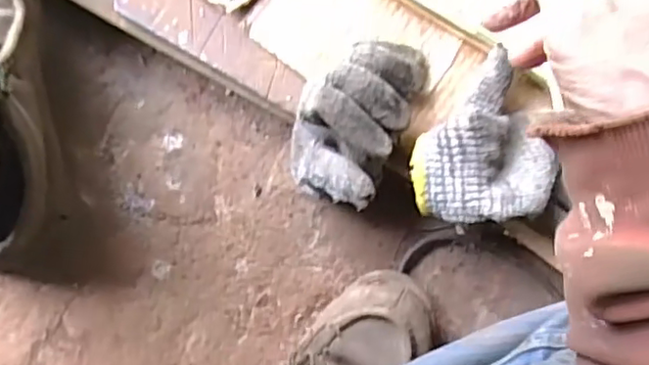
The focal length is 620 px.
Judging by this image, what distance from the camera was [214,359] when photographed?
1.760 ft

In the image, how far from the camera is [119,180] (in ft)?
1.74

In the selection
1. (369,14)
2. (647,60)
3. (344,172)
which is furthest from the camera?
(369,14)

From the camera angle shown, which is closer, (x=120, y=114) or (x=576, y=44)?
(x=576, y=44)

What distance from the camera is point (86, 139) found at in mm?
531

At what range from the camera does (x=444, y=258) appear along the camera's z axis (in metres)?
0.56

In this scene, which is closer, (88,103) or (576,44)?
(576,44)

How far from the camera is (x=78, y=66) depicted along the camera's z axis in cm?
52.6

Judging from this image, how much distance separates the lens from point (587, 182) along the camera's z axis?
0.23 m

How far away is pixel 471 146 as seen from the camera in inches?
18.94

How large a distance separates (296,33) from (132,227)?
213 mm

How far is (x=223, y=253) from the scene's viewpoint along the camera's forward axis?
539 millimetres

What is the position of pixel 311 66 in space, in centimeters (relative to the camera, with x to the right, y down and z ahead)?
(-1.0, -9.6, 51.0)

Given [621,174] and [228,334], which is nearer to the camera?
[621,174]

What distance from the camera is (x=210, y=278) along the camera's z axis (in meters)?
0.54

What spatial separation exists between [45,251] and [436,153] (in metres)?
0.33

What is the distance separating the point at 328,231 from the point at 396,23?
0.19 meters

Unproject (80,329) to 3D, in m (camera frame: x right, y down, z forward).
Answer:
(-0.204, 0.123, 0.523)

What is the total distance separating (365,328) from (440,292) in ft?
0.32

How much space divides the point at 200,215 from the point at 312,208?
0.319ft

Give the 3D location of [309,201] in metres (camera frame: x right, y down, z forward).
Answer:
(-0.013, 0.016, 0.546)

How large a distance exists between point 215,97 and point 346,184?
15.5 cm

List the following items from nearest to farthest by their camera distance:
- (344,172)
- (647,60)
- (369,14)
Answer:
(647,60), (344,172), (369,14)
